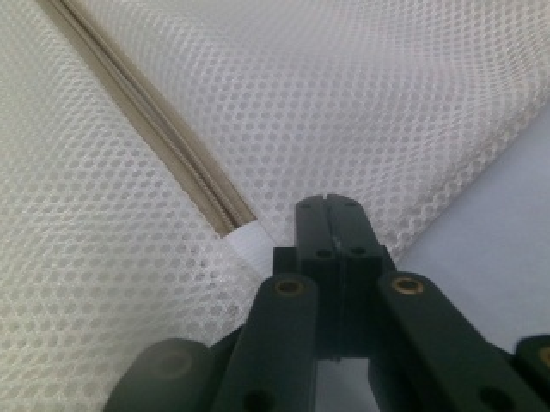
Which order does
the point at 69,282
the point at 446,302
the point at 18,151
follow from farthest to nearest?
the point at 18,151 → the point at 69,282 → the point at 446,302

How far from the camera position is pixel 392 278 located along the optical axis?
0.224 feet

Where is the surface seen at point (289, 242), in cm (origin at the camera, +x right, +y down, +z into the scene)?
(0.4, 0.9, 9.3)

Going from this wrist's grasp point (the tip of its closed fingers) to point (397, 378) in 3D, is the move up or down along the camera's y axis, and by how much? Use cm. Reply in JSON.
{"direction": "down", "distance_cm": 2.3}

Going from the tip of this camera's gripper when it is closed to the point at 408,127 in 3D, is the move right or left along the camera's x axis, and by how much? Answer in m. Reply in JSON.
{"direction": "right", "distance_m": 0.027}

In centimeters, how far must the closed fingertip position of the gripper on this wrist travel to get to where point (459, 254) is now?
4.6

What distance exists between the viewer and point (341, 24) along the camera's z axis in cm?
16.1

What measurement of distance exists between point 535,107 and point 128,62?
14.1 centimetres

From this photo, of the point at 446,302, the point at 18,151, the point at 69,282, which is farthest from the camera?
the point at 18,151

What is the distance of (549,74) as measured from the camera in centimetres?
12.3

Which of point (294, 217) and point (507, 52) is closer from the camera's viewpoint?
point (294, 217)

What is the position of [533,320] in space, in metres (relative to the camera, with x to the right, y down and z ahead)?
(0.074, 0.033, 0.103)

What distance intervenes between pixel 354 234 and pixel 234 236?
0.030 metres

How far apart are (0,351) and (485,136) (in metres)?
0.130

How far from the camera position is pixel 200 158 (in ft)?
0.340

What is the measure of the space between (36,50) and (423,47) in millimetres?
148

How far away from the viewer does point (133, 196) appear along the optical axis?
0.314 ft

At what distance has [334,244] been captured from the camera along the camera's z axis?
0.253 ft

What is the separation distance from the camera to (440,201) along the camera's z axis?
0.098 metres

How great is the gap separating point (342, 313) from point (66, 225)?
68 millimetres

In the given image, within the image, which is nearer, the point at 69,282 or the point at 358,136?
the point at 69,282

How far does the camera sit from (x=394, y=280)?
68 mm

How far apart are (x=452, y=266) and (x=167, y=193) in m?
0.087

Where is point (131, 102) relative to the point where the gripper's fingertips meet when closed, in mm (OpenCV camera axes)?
(-59, -39, 8)

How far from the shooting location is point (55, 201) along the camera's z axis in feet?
0.316

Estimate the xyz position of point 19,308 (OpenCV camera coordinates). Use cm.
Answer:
(-5.4, 2.2, 8.2)
